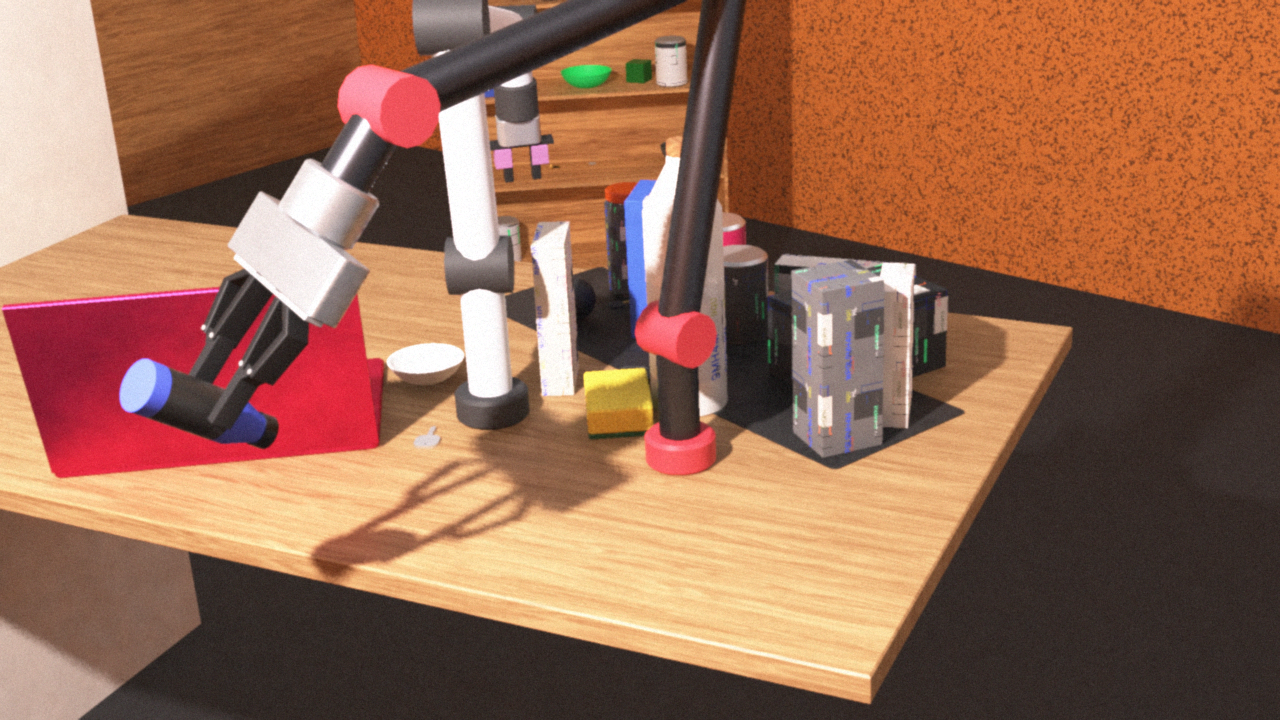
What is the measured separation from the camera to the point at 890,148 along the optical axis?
4579 mm

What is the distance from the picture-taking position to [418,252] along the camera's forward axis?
241.3 centimetres

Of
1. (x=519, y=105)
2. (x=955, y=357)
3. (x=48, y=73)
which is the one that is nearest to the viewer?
(x=955, y=357)

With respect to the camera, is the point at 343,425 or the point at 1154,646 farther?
the point at 1154,646

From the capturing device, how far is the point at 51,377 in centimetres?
168.9

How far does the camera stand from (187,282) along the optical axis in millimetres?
2337

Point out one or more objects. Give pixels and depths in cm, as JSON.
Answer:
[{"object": "bottle", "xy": [190, 405], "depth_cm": 129.7}, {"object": "key", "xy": [427, 440], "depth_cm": 180.6}]

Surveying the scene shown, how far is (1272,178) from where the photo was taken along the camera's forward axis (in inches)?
152.54

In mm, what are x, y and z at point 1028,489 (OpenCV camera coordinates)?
(794, 265, 3308)

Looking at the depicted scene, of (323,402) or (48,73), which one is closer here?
(323,402)

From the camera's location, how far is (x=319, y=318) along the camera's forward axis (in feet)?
4.174

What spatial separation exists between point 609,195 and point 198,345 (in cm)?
65.5

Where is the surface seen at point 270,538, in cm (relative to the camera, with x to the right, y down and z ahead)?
(-37.0, 17.9, 162.2)

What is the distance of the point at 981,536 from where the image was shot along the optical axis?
10.306 ft

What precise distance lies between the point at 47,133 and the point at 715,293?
1.246 metres

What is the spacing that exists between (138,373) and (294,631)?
1.736 m

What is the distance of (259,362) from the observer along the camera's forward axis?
50.80 inches

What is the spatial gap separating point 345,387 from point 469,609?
341 millimetres
